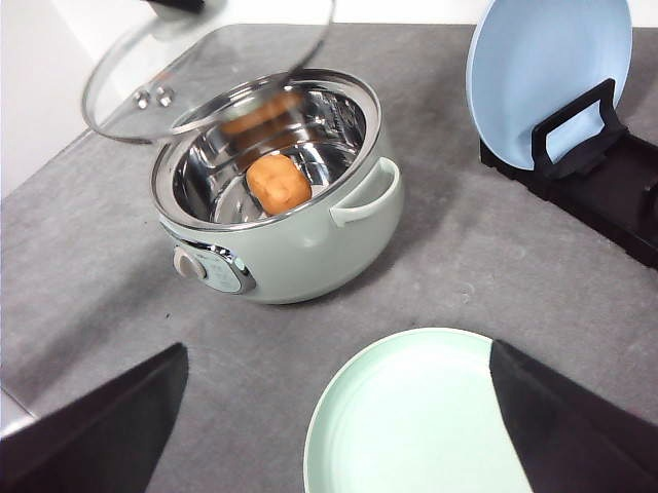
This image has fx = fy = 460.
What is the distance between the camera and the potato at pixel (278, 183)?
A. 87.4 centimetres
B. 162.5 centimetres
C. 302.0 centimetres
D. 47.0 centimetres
D. 47.0 centimetres
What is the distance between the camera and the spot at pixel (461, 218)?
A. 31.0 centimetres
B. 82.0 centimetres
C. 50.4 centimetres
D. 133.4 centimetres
C. 50.4 centimetres
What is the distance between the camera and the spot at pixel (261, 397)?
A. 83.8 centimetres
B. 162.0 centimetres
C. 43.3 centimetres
C. 43.3 centimetres
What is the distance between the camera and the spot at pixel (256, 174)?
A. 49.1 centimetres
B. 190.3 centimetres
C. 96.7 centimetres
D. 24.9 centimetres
A. 49.1 centimetres
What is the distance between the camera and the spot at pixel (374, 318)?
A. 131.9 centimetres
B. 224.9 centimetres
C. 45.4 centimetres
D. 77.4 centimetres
C. 45.4 centimetres
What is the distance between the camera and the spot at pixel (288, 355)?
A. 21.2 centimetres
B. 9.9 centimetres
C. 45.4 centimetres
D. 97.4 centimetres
C. 45.4 centimetres
